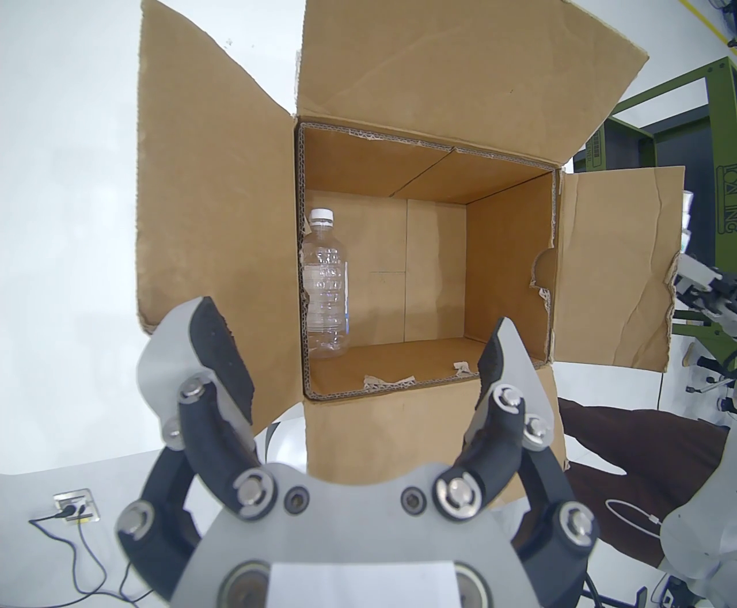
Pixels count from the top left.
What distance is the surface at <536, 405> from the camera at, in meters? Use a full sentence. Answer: Relative to the camera, the surface at <536, 405> sits at a depth of 0.087 meters.
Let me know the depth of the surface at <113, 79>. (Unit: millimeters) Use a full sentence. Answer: From the lens, the surface at <113, 79> is about 288 millimeters away.
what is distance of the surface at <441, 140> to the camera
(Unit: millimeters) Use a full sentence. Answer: The camera is separated from the surface at <441, 140> by 258 millimeters.
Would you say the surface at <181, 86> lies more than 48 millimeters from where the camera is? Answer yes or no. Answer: Yes
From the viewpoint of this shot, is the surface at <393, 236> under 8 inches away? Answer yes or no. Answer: No
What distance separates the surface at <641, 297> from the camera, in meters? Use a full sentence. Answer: The distance between the lens and the surface at <641, 297> is 0.300 meters.
